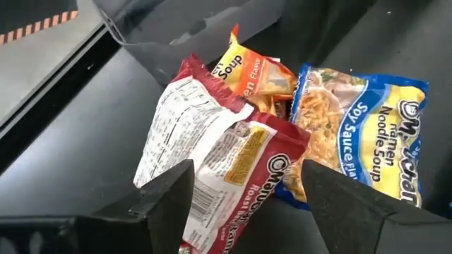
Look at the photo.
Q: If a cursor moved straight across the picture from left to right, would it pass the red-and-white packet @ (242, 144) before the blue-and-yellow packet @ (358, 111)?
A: yes
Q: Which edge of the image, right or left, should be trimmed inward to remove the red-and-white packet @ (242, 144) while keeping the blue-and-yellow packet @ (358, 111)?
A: left
